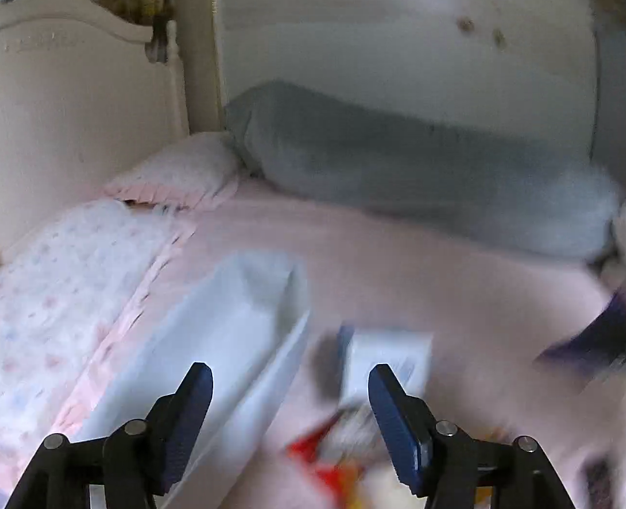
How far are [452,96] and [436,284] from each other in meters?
0.870

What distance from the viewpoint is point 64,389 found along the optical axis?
0.261 m

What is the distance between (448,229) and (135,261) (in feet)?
2.208

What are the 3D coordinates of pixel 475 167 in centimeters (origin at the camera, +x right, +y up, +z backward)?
(40.3, 22.6, -64.5)

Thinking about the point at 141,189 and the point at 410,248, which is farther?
the point at 141,189

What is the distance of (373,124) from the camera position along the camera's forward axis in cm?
86.4

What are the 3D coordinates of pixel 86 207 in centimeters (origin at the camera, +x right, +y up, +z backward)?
(-51.9, 13.0, -54.3)

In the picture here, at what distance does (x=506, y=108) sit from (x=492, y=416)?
3.772ft

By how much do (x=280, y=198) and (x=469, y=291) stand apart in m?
0.554

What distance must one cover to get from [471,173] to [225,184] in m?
0.703

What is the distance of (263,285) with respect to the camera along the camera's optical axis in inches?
15.14

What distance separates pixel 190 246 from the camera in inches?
24.13

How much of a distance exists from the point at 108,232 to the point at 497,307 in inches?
30.25

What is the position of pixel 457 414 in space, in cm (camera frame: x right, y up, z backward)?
(18.1, -18.6, -29.5)

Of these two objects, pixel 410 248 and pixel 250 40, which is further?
pixel 250 40

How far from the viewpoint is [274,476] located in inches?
9.20

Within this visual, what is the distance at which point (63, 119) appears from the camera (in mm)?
552

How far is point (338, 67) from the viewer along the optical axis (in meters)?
1.028

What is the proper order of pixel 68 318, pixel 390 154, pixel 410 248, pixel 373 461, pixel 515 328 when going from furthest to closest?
pixel 390 154 → pixel 410 248 → pixel 515 328 → pixel 68 318 → pixel 373 461

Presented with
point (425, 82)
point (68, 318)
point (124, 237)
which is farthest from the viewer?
point (425, 82)

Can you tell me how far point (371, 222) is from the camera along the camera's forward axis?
28.11 inches

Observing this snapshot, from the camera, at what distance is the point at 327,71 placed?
3.424ft
